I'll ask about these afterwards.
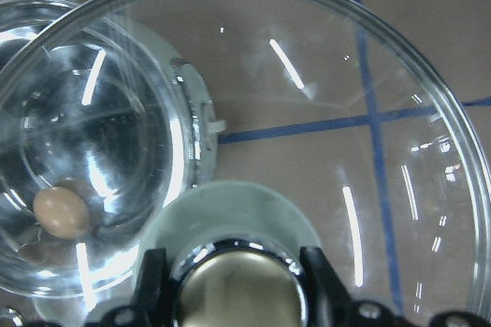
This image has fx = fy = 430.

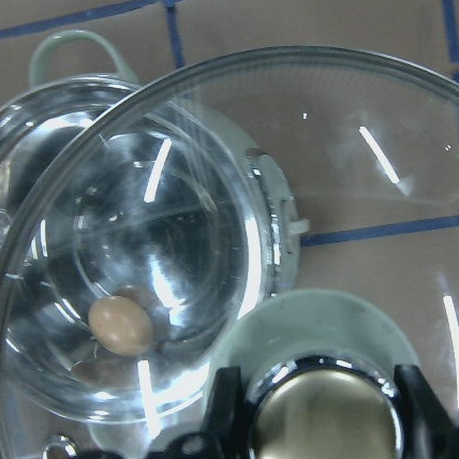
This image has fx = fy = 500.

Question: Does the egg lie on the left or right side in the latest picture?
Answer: Left

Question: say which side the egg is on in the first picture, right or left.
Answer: Left

